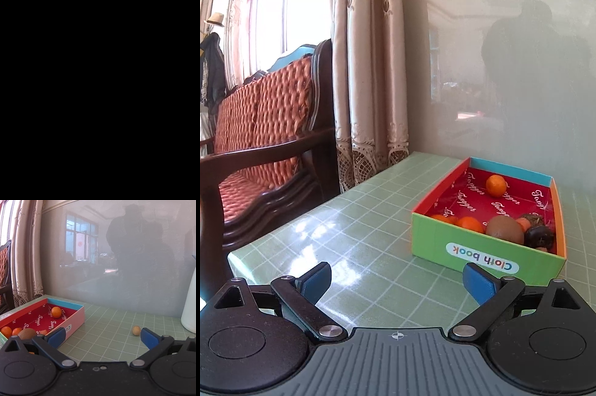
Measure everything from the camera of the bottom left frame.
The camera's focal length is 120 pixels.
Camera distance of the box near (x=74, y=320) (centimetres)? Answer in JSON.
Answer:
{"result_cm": 31.8}
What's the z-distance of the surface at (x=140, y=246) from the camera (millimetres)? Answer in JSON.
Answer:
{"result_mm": 413}
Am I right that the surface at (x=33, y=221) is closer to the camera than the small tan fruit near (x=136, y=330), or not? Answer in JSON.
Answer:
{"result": false}
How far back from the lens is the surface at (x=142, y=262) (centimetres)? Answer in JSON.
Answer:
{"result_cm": 42.9}
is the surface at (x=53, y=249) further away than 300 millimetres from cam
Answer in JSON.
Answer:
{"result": true}
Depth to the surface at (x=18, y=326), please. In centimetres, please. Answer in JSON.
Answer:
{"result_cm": 30.4}
